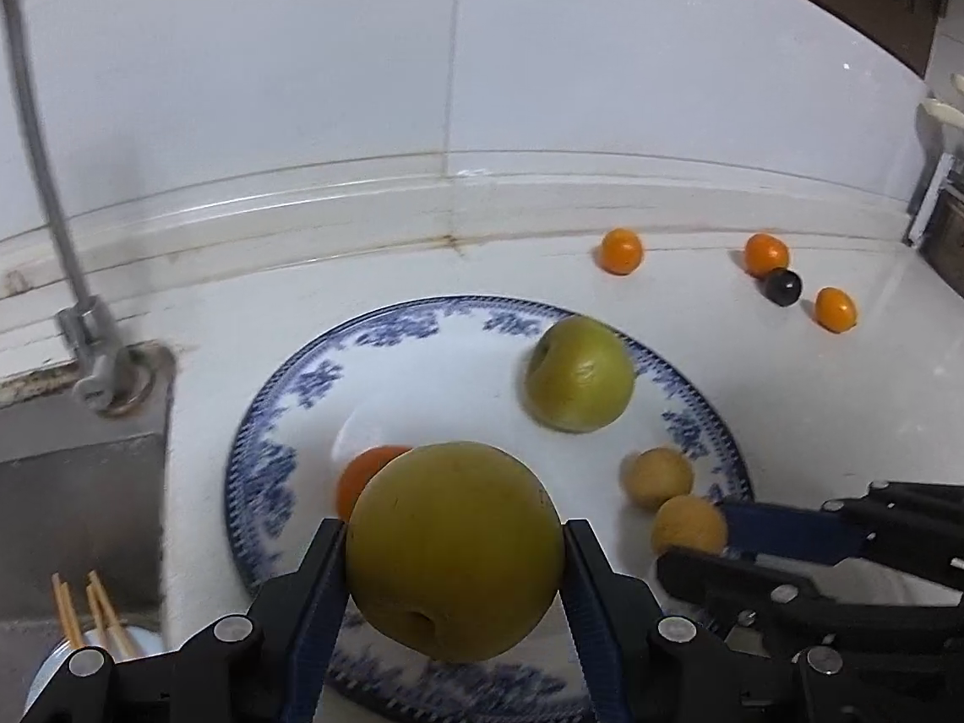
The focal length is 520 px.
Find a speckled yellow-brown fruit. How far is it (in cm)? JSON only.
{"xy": [452, 535], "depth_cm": 9.5}
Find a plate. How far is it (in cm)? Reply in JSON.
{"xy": [419, 372], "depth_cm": 24.8}
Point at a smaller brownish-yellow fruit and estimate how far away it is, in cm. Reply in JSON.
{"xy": [659, 475], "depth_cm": 19.1}
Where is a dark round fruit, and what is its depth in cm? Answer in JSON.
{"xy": [781, 284], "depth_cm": 32.6}
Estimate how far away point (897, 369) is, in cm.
29.9
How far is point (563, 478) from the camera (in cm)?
21.1
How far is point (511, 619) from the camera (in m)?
0.096
